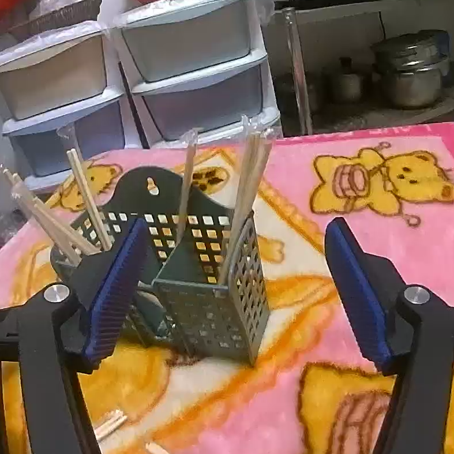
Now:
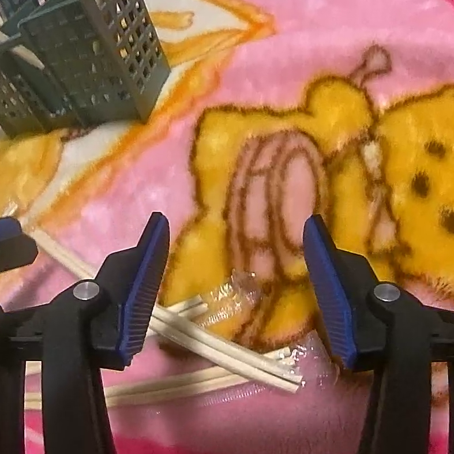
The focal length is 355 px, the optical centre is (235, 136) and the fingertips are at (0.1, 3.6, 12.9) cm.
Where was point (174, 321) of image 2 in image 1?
out of view
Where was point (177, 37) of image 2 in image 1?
[272, 272]
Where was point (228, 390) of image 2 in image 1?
out of view
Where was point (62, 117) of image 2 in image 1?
[167, 342]
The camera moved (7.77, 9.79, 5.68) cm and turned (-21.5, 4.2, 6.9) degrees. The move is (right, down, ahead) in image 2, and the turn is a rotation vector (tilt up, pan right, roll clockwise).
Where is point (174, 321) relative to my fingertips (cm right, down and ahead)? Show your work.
In image 1: out of view, so can't triangulate
Estimated depth ~ 14.0 cm
Right of the camera ~ -2.7 cm
Down from the camera ~ 8.2 cm
From the fingertips = (right, down, depth) - fingertips = (-2.7, 8.2, 14.0) - (0.1, 3.6, 12.9) = (-2.8, 4.6, 1.1) cm
Between the fingers? no
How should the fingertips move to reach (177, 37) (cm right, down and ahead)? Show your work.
In image 1: (272, 272)
Lens distortion: too large to triangulate
Estimated depth ~ 33.7 cm
Right of the camera ~ -5.7 cm
Down from the camera ~ -9.7 cm
From the fingertips = (right, down, depth) - fingertips = (-5.7, -9.7, 33.7) - (0.1, 3.6, 12.9) = (-5.8, -13.3, 20.8) cm
Between the fingers? no
